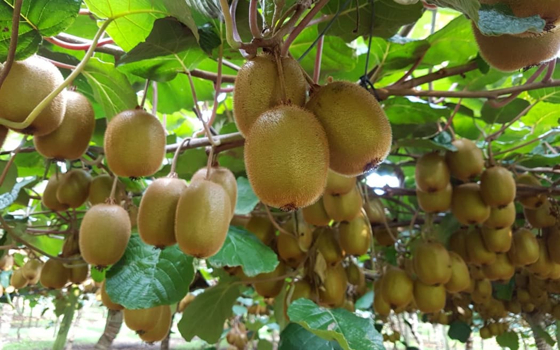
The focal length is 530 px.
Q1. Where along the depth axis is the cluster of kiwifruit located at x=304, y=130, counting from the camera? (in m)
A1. 0.326 meters

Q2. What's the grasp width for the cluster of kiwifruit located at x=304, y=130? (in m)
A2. 0.104 meters

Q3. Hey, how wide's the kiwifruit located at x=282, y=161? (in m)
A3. 0.051 meters

